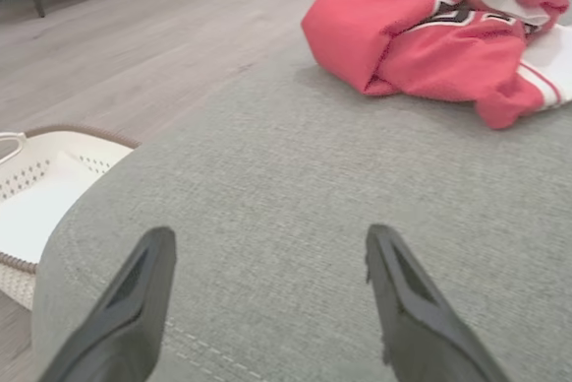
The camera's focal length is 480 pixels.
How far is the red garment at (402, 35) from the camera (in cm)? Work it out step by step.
Real span ≈ 13.4 cm
Endpoints: (304, 32), (527, 41)
Span in pixels = √((527 − 304)² + (41 − 32)²) = 223 px
Depth = focal length × real span / span in pixels = 480 × 13.4 / 223 = 28.8 cm
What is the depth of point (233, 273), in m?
0.207
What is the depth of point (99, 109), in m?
1.081
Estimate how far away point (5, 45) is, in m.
1.412
